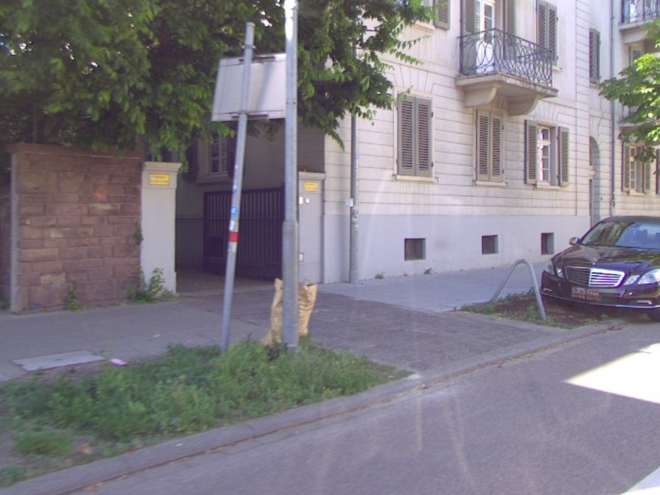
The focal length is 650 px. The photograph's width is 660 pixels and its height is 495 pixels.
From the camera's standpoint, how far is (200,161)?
15.2 metres

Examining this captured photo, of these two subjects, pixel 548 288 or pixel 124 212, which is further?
pixel 548 288

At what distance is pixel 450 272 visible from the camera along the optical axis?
14421 millimetres

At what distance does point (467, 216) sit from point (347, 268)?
168 inches

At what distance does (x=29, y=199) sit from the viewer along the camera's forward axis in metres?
8.34

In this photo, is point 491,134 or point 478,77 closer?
point 478,77

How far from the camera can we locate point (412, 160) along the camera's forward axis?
14.0m

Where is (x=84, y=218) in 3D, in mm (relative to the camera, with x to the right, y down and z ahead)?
(-3429, -398, 8892)

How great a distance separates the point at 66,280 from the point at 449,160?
9.26m

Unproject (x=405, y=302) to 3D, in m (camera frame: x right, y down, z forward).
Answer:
(1.18, 0.83, 10.29)

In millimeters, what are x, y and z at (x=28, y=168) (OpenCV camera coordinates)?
(-3986, -1006, 8363)

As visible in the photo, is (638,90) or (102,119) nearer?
(102,119)

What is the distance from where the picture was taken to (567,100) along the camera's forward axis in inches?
749

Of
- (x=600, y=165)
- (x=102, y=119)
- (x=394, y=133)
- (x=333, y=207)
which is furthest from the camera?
(x=600, y=165)

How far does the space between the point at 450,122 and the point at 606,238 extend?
457 cm

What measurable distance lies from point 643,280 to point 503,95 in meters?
8.30

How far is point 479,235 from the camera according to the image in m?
15.9

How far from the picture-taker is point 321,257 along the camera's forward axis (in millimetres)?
12275

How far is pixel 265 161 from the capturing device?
1351 cm

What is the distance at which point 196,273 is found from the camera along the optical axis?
537 inches

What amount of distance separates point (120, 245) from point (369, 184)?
5.52 meters

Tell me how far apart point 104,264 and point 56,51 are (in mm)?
3353

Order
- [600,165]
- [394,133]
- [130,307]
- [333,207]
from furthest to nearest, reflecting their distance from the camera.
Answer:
[600,165]
[394,133]
[333,207]
[130,307]
